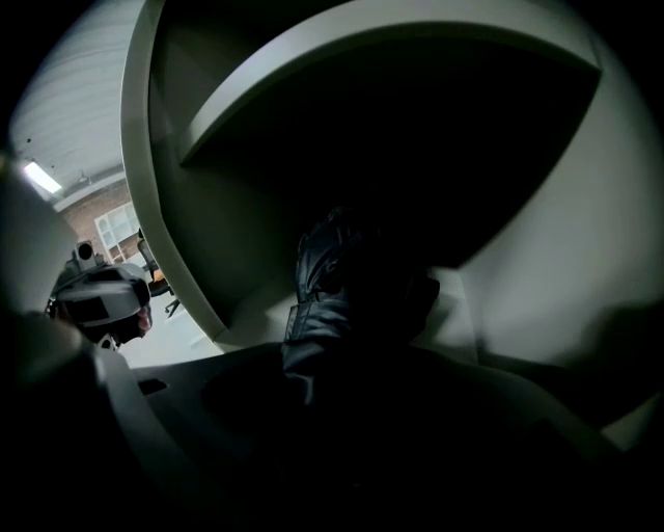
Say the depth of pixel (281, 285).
About 23.0 centimeters from the camera.
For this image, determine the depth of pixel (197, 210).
Approximately 13.8 centimeters.
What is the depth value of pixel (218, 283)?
Maybe 17.5 centimeters.
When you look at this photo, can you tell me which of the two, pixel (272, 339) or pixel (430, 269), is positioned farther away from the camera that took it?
My answer is pixel (430, 269).
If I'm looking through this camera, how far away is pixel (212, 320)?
About 14.5 centimeters.
